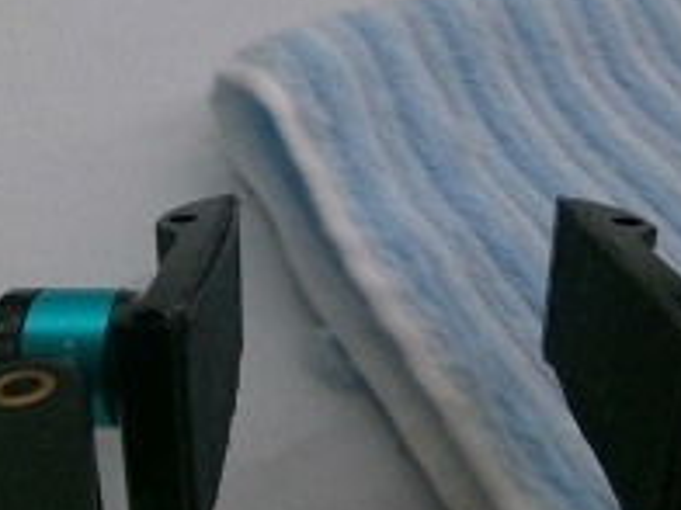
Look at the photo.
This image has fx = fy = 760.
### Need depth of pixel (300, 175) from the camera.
It's about 12.8 centimetres away.

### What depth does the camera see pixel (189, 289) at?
Maybe 7.7 centimetres.

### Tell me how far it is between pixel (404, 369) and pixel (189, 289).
They're about 6.2 centimetres apart.

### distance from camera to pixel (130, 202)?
The camera is 13.8 centimetres from pixel (130, 202).

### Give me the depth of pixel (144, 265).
About 13.2 centimetres from the camera.

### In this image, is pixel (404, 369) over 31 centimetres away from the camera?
No

